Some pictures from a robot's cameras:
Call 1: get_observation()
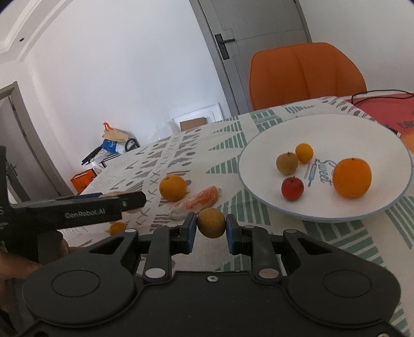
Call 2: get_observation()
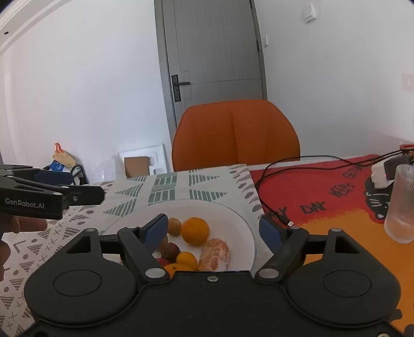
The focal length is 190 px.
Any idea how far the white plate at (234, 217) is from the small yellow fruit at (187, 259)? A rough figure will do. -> About 84 mm.
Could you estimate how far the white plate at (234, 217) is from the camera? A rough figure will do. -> About 246 mm.
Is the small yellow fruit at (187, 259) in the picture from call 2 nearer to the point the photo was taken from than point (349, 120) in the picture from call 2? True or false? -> True.
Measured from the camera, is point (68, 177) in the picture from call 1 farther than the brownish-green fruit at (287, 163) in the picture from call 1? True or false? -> True.
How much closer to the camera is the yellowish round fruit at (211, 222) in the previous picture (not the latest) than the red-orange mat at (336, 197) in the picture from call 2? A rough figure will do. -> 192 mm.
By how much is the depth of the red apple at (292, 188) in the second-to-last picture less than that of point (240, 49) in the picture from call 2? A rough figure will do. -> 1227 mm.
